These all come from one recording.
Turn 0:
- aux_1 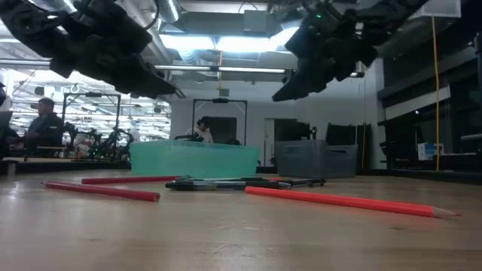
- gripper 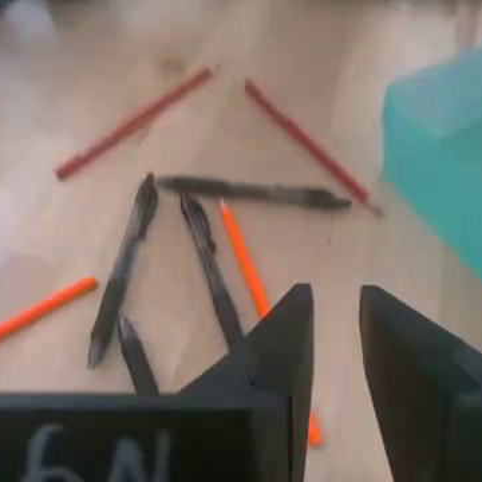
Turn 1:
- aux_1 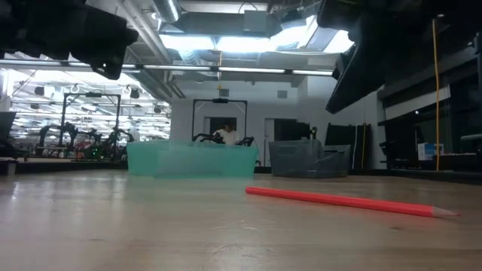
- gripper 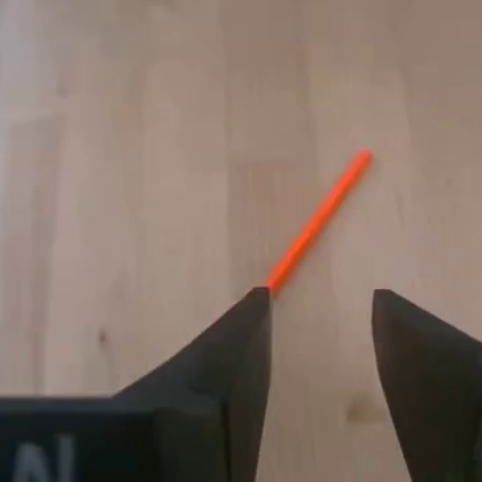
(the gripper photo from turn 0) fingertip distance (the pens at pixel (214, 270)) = 17.7 cm.
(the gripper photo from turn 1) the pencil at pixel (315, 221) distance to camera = 20.7 cm.
